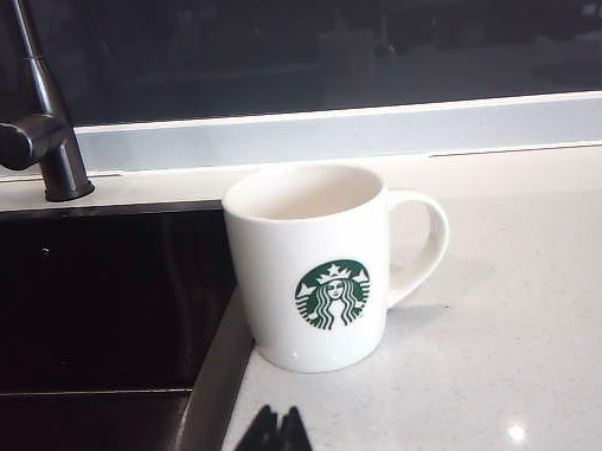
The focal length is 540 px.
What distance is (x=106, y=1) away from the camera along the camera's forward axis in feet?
1.898

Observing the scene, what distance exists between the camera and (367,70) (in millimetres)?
589

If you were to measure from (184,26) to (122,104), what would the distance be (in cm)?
11.5

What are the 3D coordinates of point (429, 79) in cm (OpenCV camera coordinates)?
(14.2, -16.1, 58.7)

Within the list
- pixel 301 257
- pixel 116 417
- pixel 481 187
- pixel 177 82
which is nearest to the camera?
pixel 301 257

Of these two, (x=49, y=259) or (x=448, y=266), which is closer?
(x=448, y=266)

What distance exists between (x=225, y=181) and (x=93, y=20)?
0.222m

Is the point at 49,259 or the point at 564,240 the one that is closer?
the point at 564,240

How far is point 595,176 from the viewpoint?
0.474 metres

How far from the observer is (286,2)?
1.860ft

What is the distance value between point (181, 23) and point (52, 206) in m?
0.233

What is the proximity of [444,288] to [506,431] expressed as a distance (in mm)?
118

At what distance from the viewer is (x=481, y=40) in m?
0.566

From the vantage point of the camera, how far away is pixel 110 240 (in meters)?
0.511

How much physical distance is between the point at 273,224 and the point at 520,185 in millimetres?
326

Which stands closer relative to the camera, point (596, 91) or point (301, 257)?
point (301, 257)

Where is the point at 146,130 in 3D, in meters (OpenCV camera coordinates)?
(-0.173, -0.107, 0.618)

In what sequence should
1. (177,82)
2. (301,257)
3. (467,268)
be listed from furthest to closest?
(177,82) > (467,268) > (301,257)

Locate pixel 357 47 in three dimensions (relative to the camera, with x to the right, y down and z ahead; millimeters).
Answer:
(61, -193, 580)

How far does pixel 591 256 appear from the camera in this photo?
354 millimetres

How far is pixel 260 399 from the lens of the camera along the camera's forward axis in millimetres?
270

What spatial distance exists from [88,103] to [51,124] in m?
0.089

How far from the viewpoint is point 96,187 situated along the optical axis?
23.80 inches
